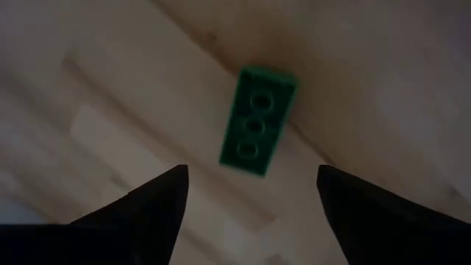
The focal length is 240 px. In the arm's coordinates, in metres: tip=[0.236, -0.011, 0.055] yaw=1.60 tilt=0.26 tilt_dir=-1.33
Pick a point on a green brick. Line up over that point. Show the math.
Green brick: pixel (257, 128)
Where the gripper would land: (270, 143)
Gap right in the image ≈ -0.007 m
Gap up in the image ≈ 0.009 m
Image right, in the arm's axes = (cos(yaw), sin(yaw)) = (cos(1.60), sin(1.60)) = (-0.029, 1.000)
Image up, in the arm's axes = (-sin(yaw), cos(yaw)) = (-1.000, -0.029)
Move = gap right * image right + gap up * image up = -0.007 * (-0.029, 1.000) + 0.009 * (-1.000, -0.029) = (-0.009, -0.007) m
Target = tip + move = (0.236, -0.011) + (-0.009, -0.007) = (0.227, -0.018) m
Distance to move = sqrt((-0.009)^2 + (-0.007)^2) = 0.011 m
Lined up before the move (within 0.02 m)? 0.011 < 0.02, so yes
